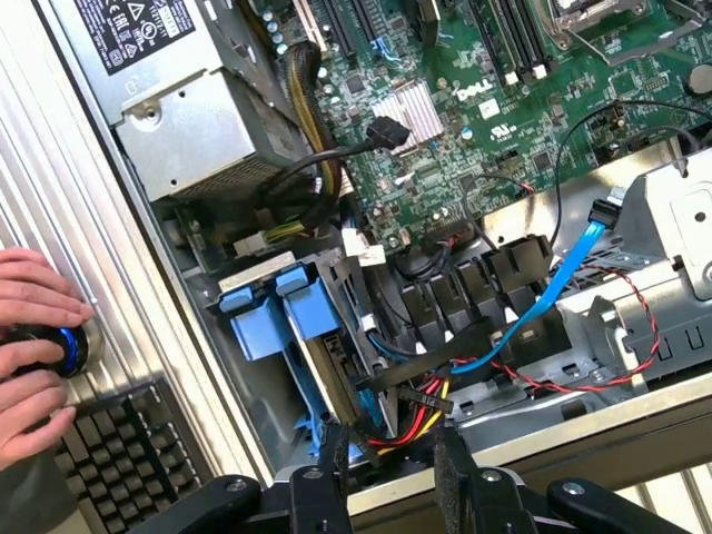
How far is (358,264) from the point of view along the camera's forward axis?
0.304 meters

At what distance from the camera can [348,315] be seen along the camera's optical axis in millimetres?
257

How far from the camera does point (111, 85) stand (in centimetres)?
21.7

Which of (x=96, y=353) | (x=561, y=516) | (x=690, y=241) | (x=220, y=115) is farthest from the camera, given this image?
(x=96, y=353)

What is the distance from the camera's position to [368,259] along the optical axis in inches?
12.06

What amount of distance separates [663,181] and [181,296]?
283 millimetres

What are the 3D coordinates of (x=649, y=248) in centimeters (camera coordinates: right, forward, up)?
(19.0, 28.0, 1.5)

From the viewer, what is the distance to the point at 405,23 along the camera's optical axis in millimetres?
338

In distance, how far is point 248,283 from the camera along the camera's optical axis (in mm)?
236

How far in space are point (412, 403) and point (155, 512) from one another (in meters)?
0.333

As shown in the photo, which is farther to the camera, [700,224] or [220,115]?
[700,224]

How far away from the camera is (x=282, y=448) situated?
0.870 feet

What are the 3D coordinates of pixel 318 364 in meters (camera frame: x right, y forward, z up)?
(-0.020, 0.242, -0.051)

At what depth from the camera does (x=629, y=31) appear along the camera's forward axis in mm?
324

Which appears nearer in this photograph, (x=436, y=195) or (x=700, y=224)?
(x=700, y=224)

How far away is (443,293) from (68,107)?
0.380 meters

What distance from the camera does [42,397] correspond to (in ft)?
1.164

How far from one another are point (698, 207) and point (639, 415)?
0.136 metres

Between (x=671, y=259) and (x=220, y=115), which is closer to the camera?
(x=220, y=115)

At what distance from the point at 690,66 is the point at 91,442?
0.590 meters

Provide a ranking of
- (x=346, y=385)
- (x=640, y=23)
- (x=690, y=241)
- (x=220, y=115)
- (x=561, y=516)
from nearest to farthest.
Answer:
(x=561, y=516) → (x=220, y=115) → (x=346, y=385) → (x=690, y=241) → (x=640, y=23)

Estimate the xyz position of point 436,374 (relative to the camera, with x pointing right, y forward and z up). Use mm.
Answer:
(38, 202, -47)

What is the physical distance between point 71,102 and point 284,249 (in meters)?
0.266
